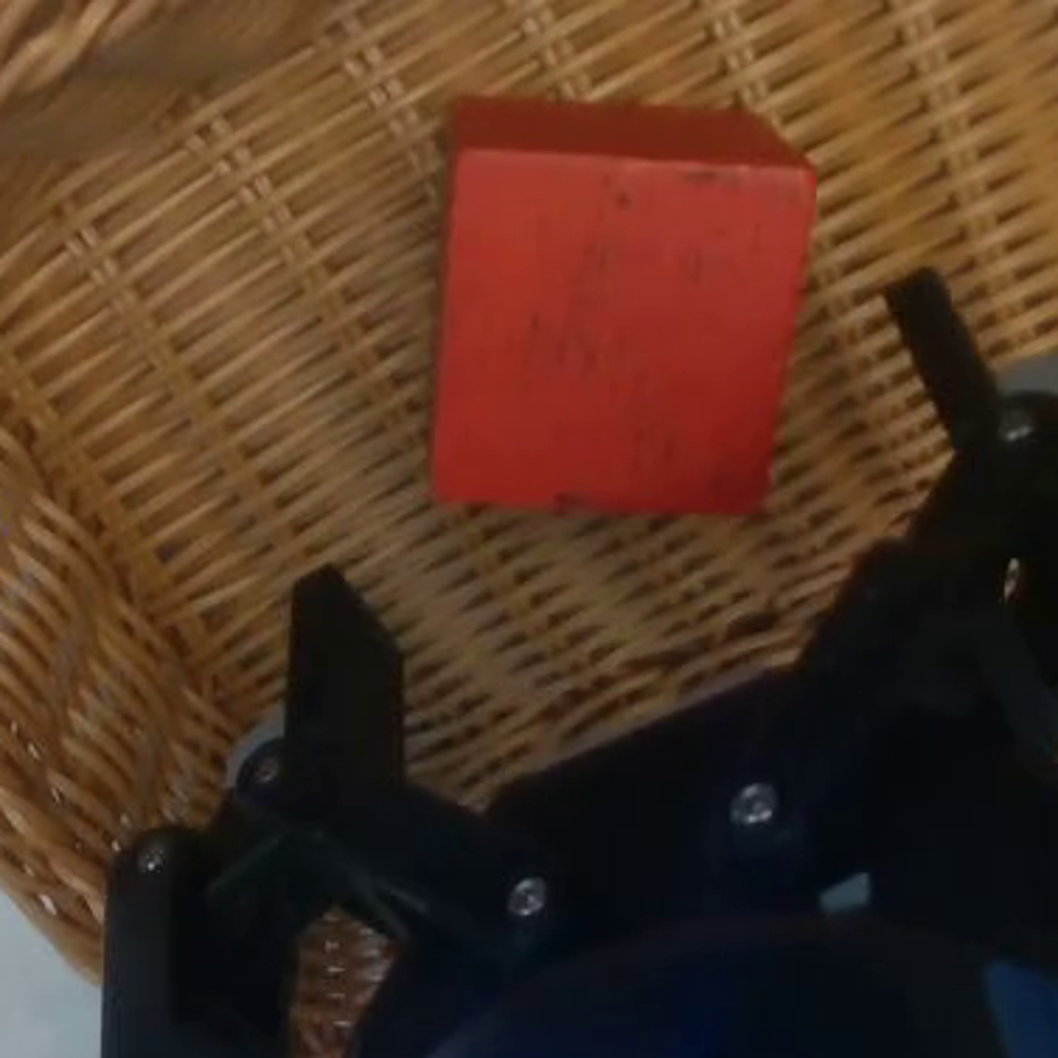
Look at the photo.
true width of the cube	5.0 cm
